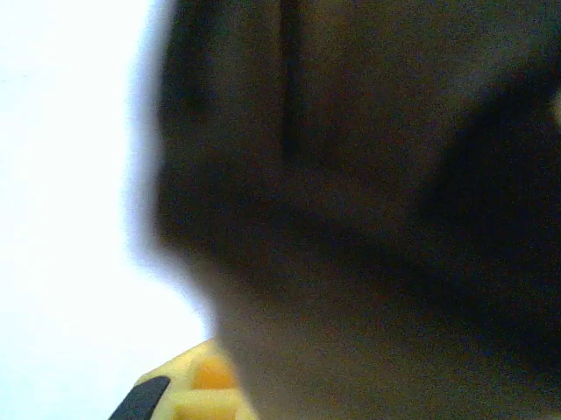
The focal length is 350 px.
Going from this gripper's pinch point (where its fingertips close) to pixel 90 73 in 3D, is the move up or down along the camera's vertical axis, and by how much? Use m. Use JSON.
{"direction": "up", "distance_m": 0.141}

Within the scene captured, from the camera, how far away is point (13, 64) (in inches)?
10.82

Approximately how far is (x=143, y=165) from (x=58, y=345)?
0.11 m

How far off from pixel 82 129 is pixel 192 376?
0.23 meters

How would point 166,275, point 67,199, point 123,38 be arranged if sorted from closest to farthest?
1. point 166,275
2. point 67,199
3. point 123,38

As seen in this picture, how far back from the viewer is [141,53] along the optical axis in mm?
277

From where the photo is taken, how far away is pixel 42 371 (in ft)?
0.52

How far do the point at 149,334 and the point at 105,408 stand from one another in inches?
1.33

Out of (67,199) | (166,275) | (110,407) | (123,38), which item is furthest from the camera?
(123,38)

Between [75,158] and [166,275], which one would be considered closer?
[166,275]

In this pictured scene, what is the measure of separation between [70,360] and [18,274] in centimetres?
6.0

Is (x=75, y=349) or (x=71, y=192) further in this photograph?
(x=71, y=192)

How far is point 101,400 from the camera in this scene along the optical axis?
150 mm

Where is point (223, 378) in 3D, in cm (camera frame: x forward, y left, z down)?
(7.3, 1.2, 3.6)

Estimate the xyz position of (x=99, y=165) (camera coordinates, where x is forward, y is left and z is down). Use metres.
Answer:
(0.218, 0.116, -0.028)

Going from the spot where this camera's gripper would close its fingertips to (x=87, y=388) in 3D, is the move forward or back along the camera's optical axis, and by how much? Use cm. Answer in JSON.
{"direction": "forward", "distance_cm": 5.9}

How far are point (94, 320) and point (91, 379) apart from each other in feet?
0.09

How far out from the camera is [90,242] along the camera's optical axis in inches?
7.49

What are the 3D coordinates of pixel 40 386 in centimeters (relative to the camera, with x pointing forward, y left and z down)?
(15.4, 10.8, 8.0)

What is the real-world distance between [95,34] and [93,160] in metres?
0.14

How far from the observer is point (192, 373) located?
65 mm

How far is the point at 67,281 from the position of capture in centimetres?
17.9

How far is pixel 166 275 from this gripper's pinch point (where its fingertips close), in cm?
10.5

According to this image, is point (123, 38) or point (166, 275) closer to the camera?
point (166, 275)

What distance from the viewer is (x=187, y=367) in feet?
0.22

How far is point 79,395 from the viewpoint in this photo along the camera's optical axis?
15.2 centimetres

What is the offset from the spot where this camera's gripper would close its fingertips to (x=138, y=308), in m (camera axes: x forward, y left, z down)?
(0.077, 0.073, 0.015)
